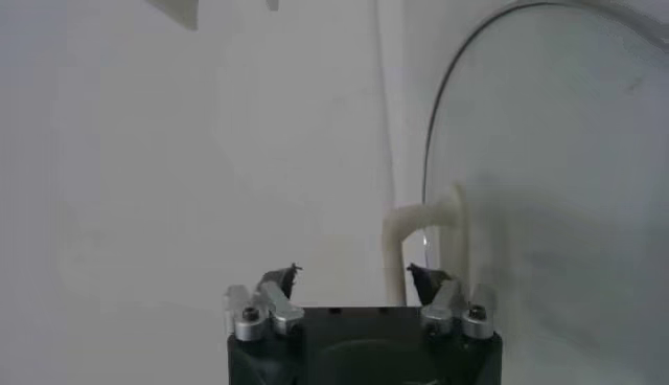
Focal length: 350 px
The spot at (398, 54) sits deeper in the scene than the spot at (642, 216), by 27.7 cm.
The depth at the spot at (70, 337) is 47.7 cm.
The distance from the camera to the spot at (165, 216) comes out to 48.4 cm.
The spot at (154, 58) lies at roughly 47.0 cm from the camera.
